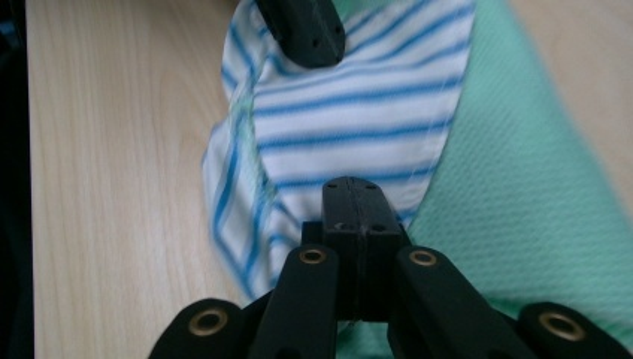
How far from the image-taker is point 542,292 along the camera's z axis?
0.085 meters

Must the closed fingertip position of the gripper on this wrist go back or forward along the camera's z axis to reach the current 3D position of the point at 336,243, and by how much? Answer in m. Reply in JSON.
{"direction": "back", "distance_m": 0.039}

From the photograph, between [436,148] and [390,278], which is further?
[436,148]

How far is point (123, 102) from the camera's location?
0.515ft

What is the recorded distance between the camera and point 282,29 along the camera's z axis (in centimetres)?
13.0

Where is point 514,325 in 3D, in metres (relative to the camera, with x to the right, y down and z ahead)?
(0.035, 0.026, 0.057)

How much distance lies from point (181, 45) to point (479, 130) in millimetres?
151

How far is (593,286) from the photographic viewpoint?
0.275 feet

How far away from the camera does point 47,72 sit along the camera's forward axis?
0.562ft

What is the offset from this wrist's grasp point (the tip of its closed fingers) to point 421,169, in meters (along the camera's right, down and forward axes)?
(0.024, -0.009, -0.012)

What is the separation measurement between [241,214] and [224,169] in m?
0.020

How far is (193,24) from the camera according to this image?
0.177 metres

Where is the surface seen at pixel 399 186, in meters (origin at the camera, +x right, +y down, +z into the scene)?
(0.026, 0.002, 0.100)

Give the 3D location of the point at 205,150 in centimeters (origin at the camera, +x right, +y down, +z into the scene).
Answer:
(-4.8, -1.2, 14.0)

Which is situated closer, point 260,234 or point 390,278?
point 390,278

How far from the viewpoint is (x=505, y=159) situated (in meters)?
0.098

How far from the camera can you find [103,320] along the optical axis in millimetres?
113

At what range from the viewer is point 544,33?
0.153 meters

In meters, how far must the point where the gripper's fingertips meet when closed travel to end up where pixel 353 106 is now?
0.032

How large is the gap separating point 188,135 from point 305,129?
0.208ft

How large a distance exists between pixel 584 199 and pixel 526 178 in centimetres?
1.6

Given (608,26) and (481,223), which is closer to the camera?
(481,223)

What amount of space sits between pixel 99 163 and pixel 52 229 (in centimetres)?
3.2

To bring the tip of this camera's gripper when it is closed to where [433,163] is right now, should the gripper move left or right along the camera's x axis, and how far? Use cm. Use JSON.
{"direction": "right", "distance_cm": 2.7}

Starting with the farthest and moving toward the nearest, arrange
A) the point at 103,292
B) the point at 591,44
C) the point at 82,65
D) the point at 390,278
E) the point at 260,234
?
the point at 82,65
the point at 591,44
the point at 103,292
the point at 260,234
the point at 390,278

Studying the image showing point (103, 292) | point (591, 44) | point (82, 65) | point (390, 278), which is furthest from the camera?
point (82, 65)

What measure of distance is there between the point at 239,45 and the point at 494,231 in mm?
119
